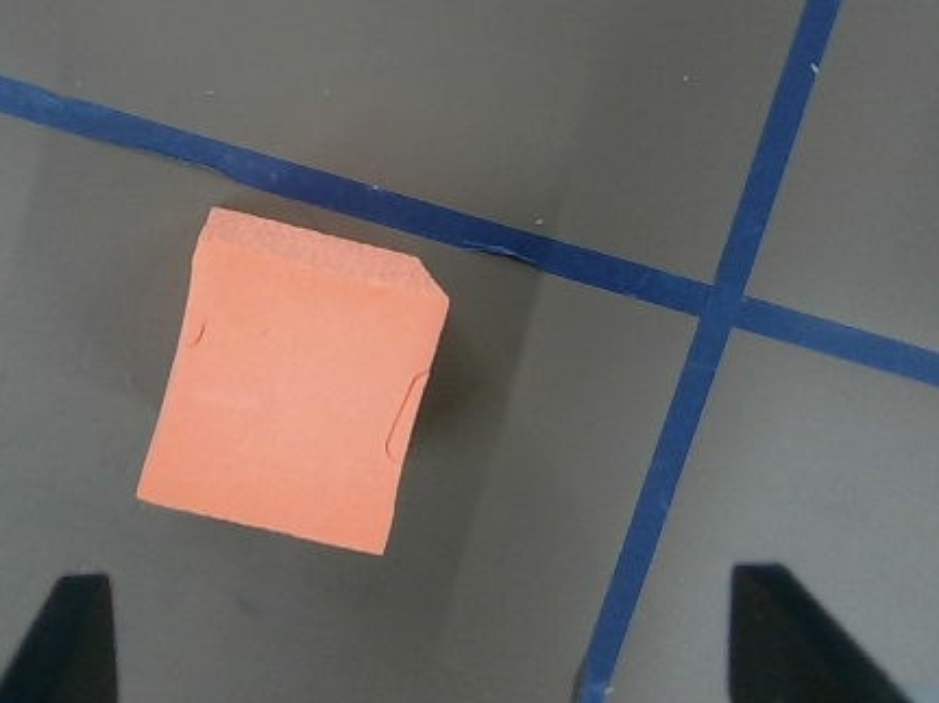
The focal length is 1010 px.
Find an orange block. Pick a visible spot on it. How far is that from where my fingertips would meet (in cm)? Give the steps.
Where the fingertips would meet: at (415, 593), depth ≈ 16.0 cm
Orange block: at (308, 329), depth ≈ 22.3 cm
Forward = object depth - fingertip depth = 22.3 - 16.0 = 6.3 cm
Right of the fingertips ≈ -1.9 cm
Down from the fingertips ≈ -3.6 cm
Straight-line distance = sqrt(forward^2 + right^2 + down^2) = sqrt(6.3^2 + (-1.9)^2 + (-3.6)^2) = 7.5 cm
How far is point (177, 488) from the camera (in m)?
0.227
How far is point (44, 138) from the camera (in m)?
0.272
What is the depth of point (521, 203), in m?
0.282
